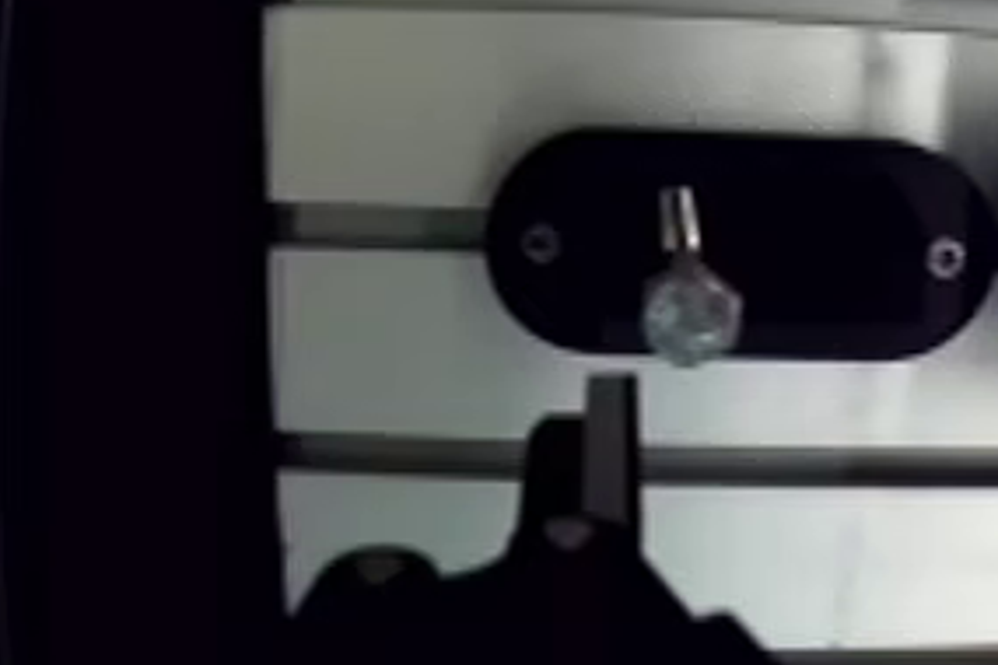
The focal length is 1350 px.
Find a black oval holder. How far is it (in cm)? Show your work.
Pixel: (849, 229)
Endpoints: (741, 354), (749, 133)
Size in the image = √((749 - 741)² + (354 - 133)²) = 221 px
True size ≈ 4.4 cm
Distance from the camera = focal length × true size / size in the image = 1350 × 4.4 / 221 = 26.9 cm
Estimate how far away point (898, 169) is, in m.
0.266
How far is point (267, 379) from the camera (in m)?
0.280
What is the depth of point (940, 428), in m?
0.288
